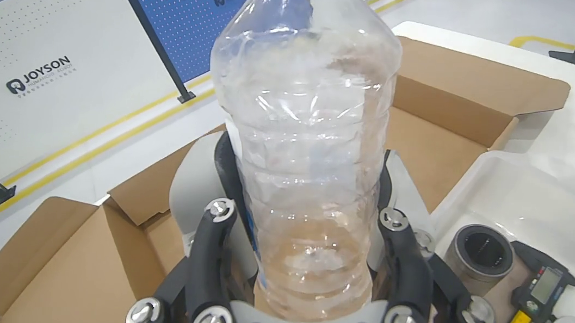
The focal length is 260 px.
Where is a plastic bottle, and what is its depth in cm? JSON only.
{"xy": [305, 64], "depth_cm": 7.7}
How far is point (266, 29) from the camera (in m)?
0.078
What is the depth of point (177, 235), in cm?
36.0
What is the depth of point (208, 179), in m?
0.101
